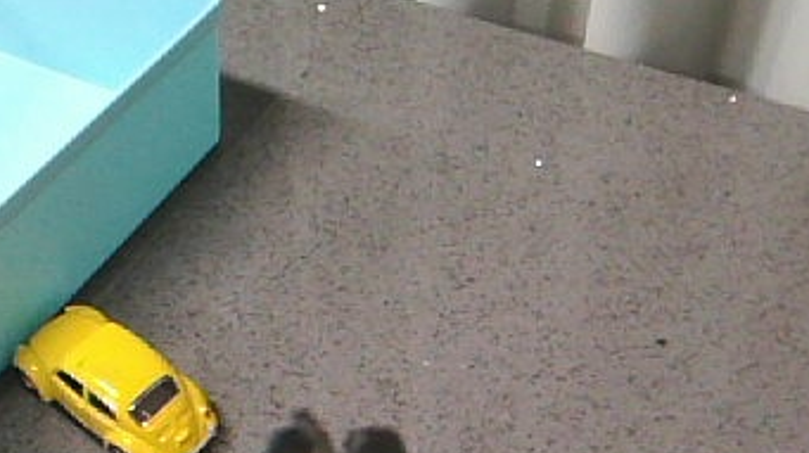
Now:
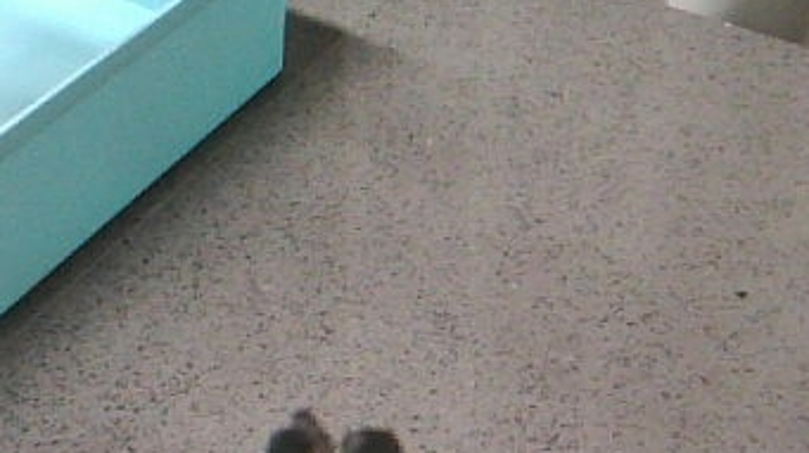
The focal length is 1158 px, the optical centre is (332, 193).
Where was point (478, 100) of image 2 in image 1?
[409, 158]
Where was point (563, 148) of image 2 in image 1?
[491, 202]
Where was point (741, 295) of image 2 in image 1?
[661, 342]
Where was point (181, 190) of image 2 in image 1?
[130, 270]
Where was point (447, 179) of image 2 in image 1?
[383, 241]
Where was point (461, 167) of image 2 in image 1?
[396, 228]
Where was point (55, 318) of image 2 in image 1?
[16, 411]
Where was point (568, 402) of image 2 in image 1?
out of view
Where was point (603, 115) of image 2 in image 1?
[528, 166]
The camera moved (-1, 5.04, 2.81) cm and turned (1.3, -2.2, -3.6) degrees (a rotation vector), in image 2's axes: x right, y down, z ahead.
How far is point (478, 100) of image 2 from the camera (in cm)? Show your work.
Match in image 1: (409, 158)
Lens distortion: small
Corrected for the turn = (409, 158) rotated by (-1.3, 2.2, 3.6) degrees = (455, 191)
Disparity in y = 191 − 100 = 91 px
Pixels from centre = 191 − 193 = -2 px
Depth = (focal length × move down − pixels from centre × move ahead) ÷ disparity = (1158 × 5.04 − (-2) × 2.81) ÷ 91 = (5836.32 − (-5.62)) ÷ 91 = 5841.94 ÷ 91 = 64.2 cm
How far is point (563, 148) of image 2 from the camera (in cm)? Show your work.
Match in image 1: (491, 202)
Lens distortion: small
Corrected for the turn = (491, 202) rotated by (-1.3, 2.2, 3.6) degrees = (535, 240)
Disparity in y = 240 − 148 = 92 px
Pixels from centre = 240 − 193 = 47 px
Depth = (focal length × move down − pixels from centre × move ahead) ÷ disparity = (1158 × 5.04 − 47 × 2.81) ÷ 92 = (5836.32 − 132.07) ÷ 92 = 5704.25 ÷ 92 = 62.0 cm
